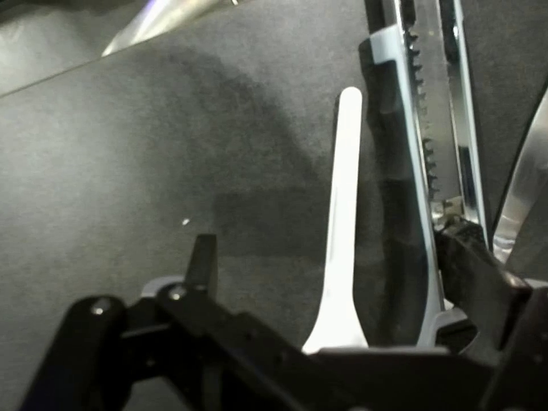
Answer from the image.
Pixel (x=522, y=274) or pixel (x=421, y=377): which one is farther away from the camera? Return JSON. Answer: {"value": "pixel (x=522, y=274)"}
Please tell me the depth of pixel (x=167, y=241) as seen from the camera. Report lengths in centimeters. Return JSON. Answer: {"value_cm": 17.7}
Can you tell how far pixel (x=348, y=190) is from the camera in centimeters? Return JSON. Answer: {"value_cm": 17.3}
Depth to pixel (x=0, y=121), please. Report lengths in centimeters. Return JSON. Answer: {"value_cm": 15.9}
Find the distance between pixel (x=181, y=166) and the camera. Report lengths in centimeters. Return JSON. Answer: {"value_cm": 16.9}
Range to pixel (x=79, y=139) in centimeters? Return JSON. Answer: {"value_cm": 16.3}
